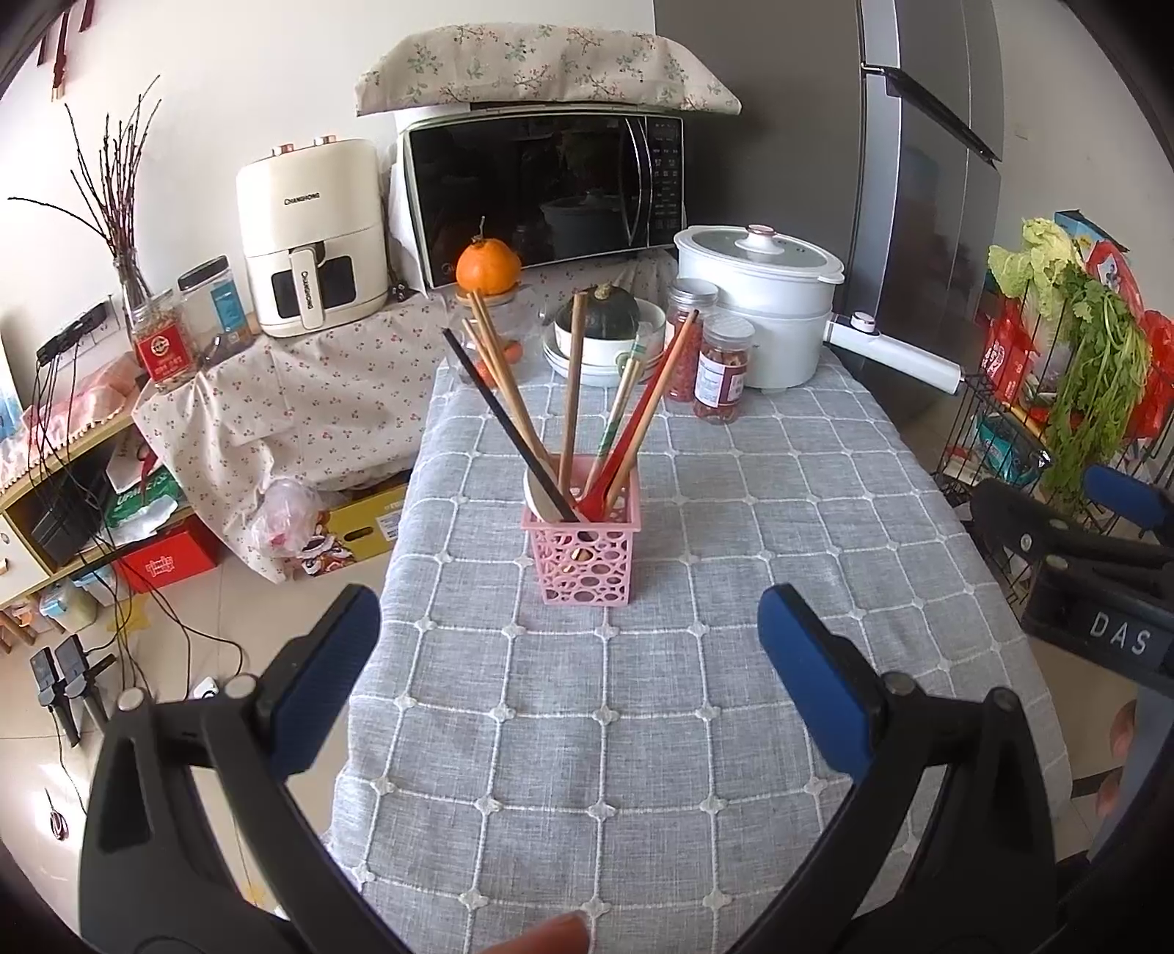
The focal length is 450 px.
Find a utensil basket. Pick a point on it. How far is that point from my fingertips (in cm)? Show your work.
Where the fingertips would meet: at (566, 579), depth ≈ 13.1 cm
Utensil basket: at (580, 561), depth ≈ 31.2 cm
Ahead = object depth − fingertip depth = 31.2 − 13.1 = 18.1 cm
Right of the fingertips ≈ 1.0 cm
Down from the fingertips ≈ 3.5 cm
Straight-line distance = √(ahead² + right² + down²) = √(18.1² + 1.0² + 3.5²) = 18.5 cm
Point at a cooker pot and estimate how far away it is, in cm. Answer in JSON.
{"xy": [776, 279], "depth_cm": 44.6}
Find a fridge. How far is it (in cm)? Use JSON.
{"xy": [866, 137], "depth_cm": 44.5}
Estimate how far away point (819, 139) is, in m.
0.52
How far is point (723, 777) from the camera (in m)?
0.23
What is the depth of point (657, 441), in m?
0.50
